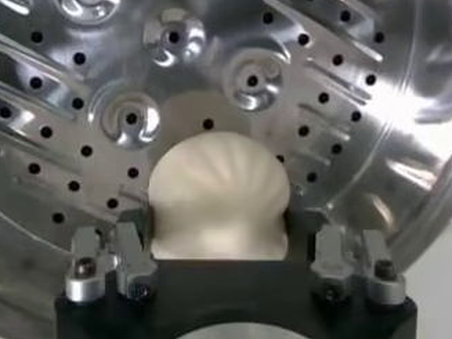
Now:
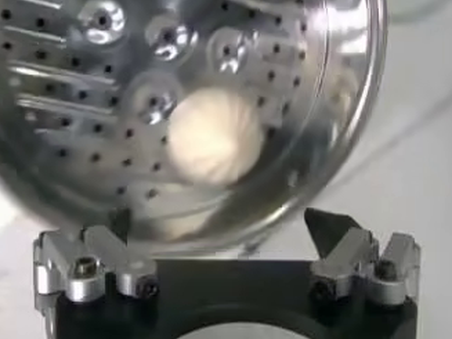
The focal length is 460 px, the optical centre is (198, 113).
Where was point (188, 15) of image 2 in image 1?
[213, 17]
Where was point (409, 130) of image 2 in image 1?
out of view
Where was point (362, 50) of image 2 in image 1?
[445, 151]
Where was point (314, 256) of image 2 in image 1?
hidden
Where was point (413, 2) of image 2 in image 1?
out of view
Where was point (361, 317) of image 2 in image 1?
on the gripper
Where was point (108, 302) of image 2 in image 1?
on the gripper
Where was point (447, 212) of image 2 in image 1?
out of view
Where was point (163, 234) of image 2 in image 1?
hidden
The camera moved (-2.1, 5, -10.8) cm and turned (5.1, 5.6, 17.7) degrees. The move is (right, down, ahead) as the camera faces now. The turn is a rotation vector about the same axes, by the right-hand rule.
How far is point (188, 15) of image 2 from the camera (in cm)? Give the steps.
Match in image 1: (213, 17)
Lens distortion: small
With the camera's turn undone = (213, 17) rotated by (-5.1, -5.6, -17.7) degrees = (145, 65)
Disparity in y = 65 - 15 = 50 px
Pixels from centre = 65 - 113 = -48 px
Depth = (focal length × move down - pixels from centre × move ahead) / disparity = (460 × 5 - (-48) × (-10.8)) / 50 = (2300 - 518.4) / 50 = 1781.6 / 50 = 35.6 cm
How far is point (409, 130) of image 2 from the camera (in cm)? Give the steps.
Match in image 1: out of view, so can't triangulate
Estimated depth ≈ 59.8 cm
